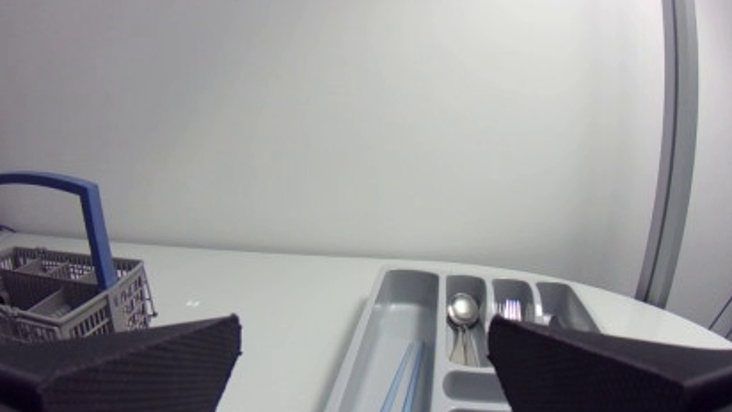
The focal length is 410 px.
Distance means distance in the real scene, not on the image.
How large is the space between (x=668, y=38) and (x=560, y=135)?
1.065 feet

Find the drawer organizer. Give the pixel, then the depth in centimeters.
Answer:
[349, 366], 34.2 centimeters

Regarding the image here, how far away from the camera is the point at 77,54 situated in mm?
723

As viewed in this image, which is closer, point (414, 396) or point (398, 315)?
point (414, 396)

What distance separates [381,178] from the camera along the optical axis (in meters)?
0.80

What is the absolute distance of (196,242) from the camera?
815 mm

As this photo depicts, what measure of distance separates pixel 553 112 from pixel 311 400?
2.371 feet

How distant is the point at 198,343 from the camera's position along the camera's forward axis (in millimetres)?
77

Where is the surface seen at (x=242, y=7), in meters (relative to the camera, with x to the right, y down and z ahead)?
(-0.249, -0.402, 0.722)

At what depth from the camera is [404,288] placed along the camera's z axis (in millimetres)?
571

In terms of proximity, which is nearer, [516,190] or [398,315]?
[398,315]

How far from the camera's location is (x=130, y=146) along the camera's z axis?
0.77 metres

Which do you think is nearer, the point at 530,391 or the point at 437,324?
the point at 530,391

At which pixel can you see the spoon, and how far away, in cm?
(466, 309), 52.3 cm

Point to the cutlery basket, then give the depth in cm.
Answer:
(41, 286), 29.4 cm

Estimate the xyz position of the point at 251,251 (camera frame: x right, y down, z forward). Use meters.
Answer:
(-0.239, 0.093, 0.817)

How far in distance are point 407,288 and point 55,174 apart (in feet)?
1.53

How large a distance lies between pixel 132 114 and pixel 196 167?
0.653 feet

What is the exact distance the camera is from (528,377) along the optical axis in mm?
81

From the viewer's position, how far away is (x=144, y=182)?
78.7cm
